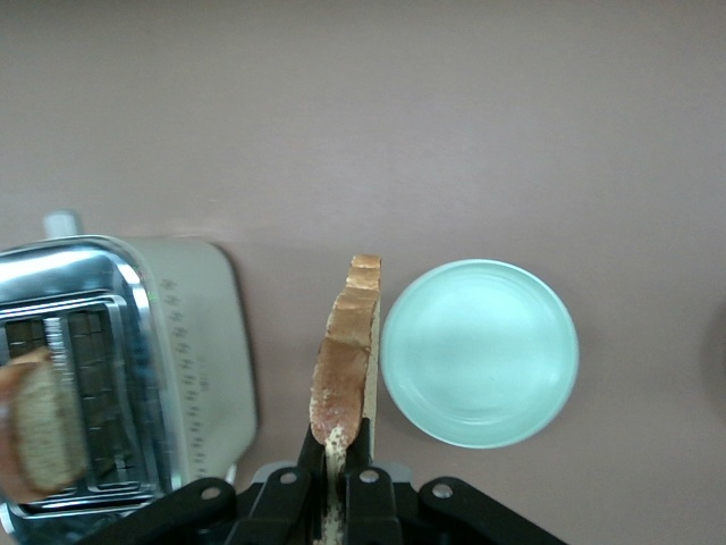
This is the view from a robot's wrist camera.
dist pixel (99, 371) to pixel (581, 484)? Measure in metres. -> 0.487 meters
dist pixel (188, 496) to pixel (170, 235)? Measure in metres. -> 0.444 meters
dist pixel (683, 256) to pixel (638, 424)? Measure in metres. -> 0.182 meters
